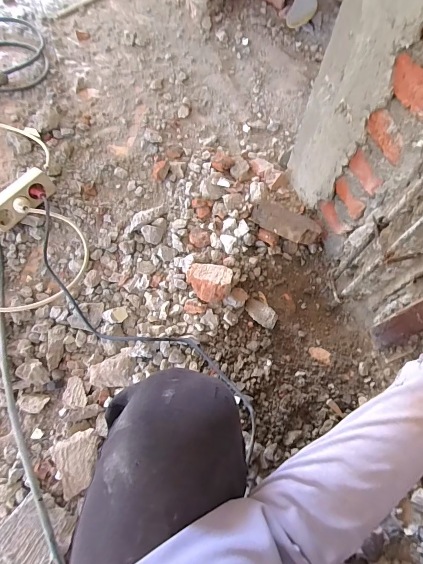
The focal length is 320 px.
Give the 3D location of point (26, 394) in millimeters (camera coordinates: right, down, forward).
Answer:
(-360, 218, 628)

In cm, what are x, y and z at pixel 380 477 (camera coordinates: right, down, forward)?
(14.3, 16.6, 27.4)

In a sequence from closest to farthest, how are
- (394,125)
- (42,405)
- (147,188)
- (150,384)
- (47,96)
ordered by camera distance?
(150,384)
(394,125)
(42,405)
(147,188)
(47,96)

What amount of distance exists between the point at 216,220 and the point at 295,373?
1.259ft

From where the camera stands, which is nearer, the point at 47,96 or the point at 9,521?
the point at 9,521

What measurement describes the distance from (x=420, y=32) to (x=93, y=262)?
2.200ft

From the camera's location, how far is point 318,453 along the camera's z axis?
0.979 ft

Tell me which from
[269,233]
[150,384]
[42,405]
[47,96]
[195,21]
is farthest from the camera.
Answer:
[195,21]

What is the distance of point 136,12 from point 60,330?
3.696 feet

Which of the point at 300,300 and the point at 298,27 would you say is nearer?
the point at 300,300

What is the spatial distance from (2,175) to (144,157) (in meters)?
0.357

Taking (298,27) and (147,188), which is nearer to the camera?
(147,188)

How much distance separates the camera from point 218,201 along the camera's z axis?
2.590 feet

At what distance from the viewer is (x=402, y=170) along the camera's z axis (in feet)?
1.646

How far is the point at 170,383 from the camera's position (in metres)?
0.294

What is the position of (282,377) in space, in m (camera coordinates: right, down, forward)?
(0.136, 0.185, 0.622)

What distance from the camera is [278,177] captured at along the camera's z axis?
80.1 centimetres

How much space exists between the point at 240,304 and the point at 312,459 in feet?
1.287

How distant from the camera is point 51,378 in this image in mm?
632

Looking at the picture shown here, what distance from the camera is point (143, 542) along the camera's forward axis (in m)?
0.249

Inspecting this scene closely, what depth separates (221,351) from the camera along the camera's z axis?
631mm

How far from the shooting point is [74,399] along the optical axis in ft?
1.984

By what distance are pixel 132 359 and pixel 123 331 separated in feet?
0.213
